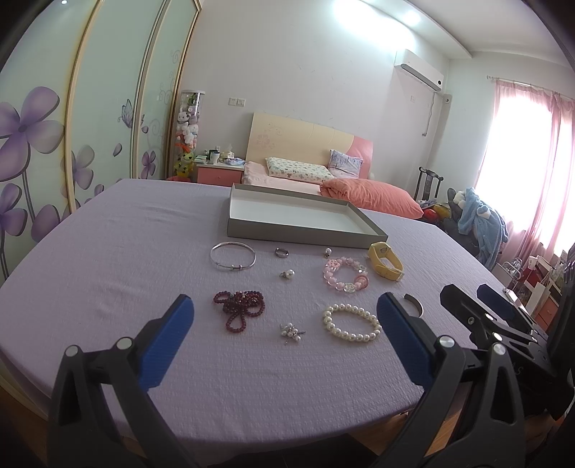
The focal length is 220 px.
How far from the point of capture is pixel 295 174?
1984 mm

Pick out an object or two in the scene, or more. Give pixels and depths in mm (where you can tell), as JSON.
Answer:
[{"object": "bed", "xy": [287, 185]}, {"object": "pink bead bracelet", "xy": [346, 276]}, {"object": "pearl brooch", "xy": [292, 332], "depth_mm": 219}, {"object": "lilac tablecloth", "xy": [108, 252], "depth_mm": 249}, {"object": "yellow watch", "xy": [385, 265]}, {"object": "empty grey tray", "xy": [306, 230], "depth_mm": 386}]

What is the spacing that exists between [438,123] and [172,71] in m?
3.553

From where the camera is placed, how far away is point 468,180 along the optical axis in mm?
2019

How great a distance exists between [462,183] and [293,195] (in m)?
2.782

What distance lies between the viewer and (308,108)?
215.6 centimetres

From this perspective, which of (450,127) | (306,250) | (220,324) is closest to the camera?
(220,324)

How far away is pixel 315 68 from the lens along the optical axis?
1.930 meters

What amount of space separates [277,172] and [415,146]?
2.163 meters

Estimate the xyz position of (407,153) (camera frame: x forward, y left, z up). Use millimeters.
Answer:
(2630, -1705, 1154)

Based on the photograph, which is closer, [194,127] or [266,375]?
[266,375]

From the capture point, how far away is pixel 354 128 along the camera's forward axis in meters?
2.355

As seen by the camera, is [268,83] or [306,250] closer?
[306,250]

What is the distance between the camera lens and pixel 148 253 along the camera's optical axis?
0.904ft

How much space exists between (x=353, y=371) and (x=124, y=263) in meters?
0.314

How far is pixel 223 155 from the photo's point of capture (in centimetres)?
207.8

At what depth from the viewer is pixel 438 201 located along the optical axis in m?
2.481

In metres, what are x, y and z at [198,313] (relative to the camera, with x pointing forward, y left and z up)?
(0.217, 0.096, -0.085)
